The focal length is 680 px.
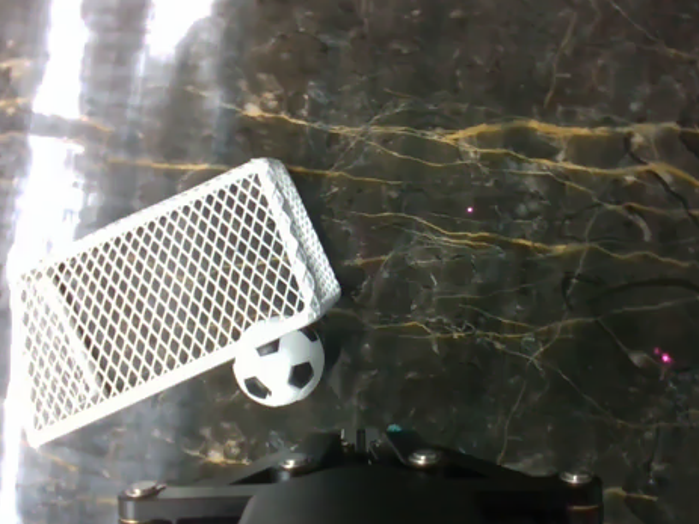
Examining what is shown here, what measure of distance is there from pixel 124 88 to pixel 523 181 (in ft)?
0.55

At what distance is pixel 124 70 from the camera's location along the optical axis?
28.5 cm

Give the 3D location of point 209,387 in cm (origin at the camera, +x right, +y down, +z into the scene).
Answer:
(-5.9, 5.3, 29.2)

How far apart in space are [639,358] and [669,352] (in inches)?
0.47

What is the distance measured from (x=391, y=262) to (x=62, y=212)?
140mm

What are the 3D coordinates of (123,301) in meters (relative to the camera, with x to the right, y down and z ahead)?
(-0.094, 0.016, 0.287)

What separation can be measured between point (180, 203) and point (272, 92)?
2.30 inches

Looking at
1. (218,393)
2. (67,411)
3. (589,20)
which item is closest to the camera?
(67,411)

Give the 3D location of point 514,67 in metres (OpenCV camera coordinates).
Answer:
(0.065, -0.077, 0.266)

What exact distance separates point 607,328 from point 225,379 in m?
0.16

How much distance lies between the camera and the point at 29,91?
290 millimetres

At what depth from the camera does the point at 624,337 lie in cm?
27.0

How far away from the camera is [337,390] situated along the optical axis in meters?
0.28

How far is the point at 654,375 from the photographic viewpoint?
269 mm

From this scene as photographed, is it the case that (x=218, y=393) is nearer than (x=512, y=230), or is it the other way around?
(x=512, y=230)

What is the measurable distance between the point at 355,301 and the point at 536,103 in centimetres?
10.7

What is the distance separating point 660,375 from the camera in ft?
0.88

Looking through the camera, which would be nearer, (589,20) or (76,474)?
(589,20)

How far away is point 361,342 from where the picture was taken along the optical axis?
0.926 ft

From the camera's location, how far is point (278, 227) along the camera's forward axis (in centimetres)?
24.1

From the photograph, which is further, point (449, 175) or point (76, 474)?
point (76, 474)

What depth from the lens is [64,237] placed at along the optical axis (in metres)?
0.29

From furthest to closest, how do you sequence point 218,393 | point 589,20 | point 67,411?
point 218,393, point 589,20, point 67,411
